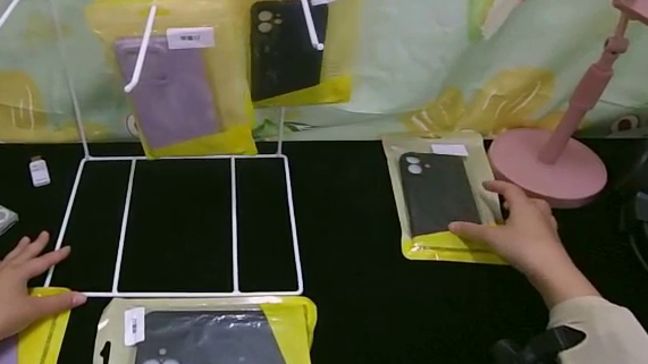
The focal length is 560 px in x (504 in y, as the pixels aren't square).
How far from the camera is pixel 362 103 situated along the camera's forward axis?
0.634 metres

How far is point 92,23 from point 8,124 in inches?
11.78

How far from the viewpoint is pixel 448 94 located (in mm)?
675

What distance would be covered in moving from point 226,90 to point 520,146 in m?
0.392

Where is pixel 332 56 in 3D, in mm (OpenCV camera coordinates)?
(9, -143, 569)

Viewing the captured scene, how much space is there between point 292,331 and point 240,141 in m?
0.200

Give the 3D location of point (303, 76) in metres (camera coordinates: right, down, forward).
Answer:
(-0.028, -0.160, 0.760)

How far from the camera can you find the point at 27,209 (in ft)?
1.972

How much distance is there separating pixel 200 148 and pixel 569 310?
35.1cm

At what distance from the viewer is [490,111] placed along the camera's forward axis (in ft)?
2.317

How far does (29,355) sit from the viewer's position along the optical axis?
1.573ft

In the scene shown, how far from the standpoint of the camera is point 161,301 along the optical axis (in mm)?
536

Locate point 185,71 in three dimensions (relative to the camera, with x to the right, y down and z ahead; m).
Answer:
(-0.121, -0.107, 0.471)

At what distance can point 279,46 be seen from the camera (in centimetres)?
73.5

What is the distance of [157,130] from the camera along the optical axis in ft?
1.729

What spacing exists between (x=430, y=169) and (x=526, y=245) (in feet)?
0.555

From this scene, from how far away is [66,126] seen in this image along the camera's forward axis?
2.070 ft
